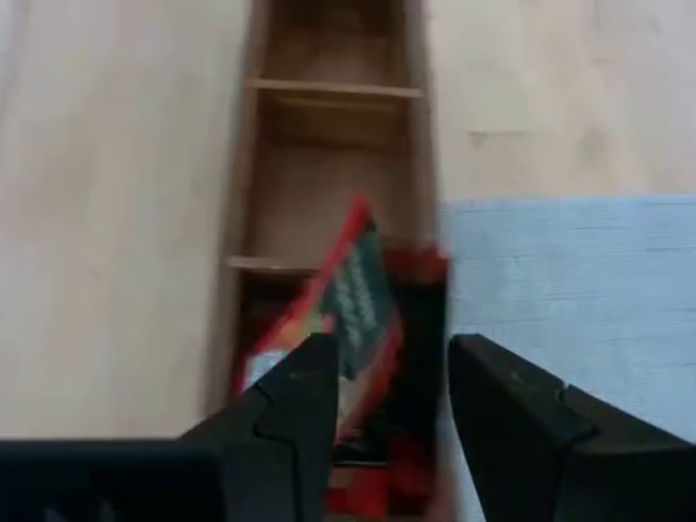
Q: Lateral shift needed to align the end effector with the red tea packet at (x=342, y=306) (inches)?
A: left by 0.5 inches
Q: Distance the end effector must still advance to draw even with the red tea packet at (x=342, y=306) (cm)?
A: 1.5 centimetres
